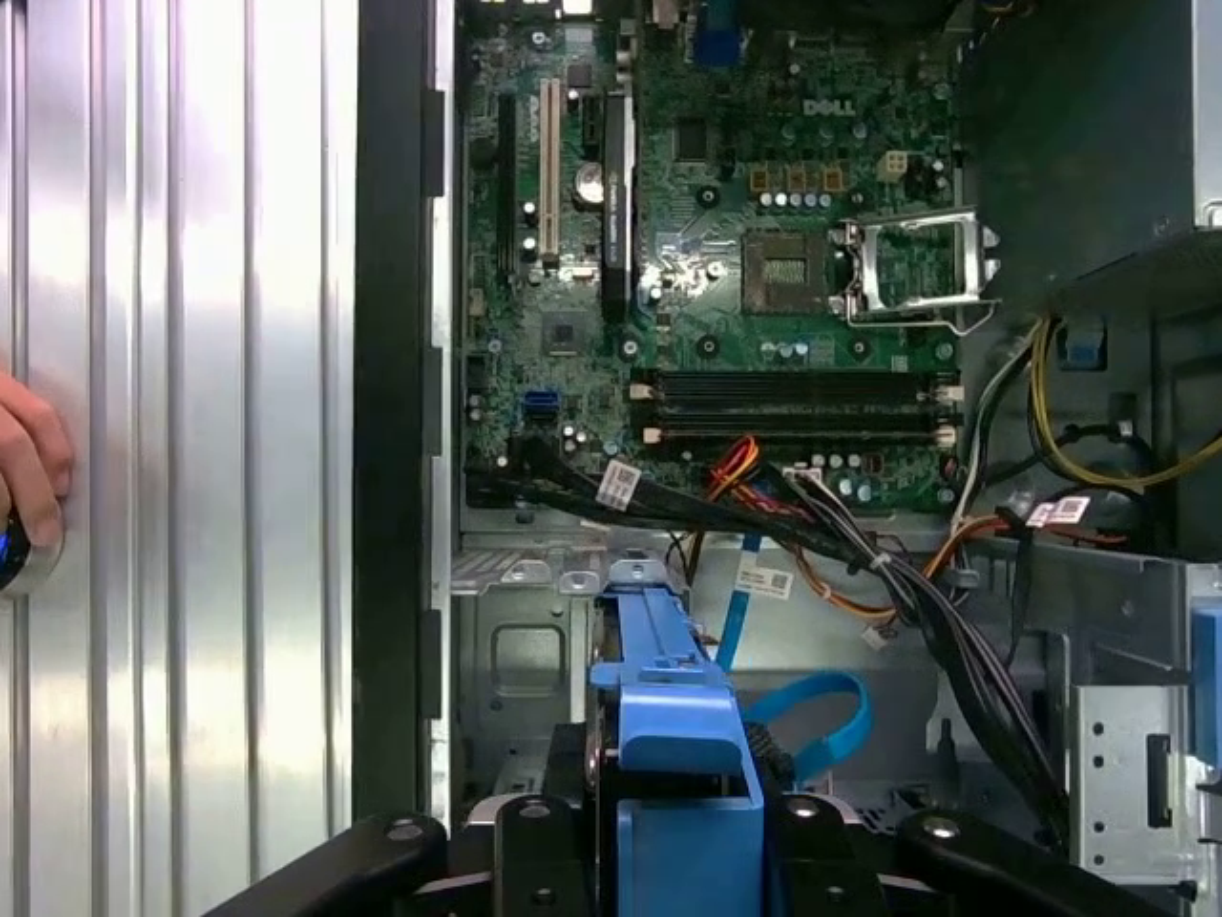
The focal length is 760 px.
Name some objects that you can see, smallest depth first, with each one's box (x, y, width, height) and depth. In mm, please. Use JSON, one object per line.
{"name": "black cable bundle", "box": [487, 439, 582, 409], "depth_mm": 274}
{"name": "metal CPU socket bracket", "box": [829, 206, 172, 130], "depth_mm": 361}
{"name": "green motherboard", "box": [462, 21, 497, 491], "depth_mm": 377}

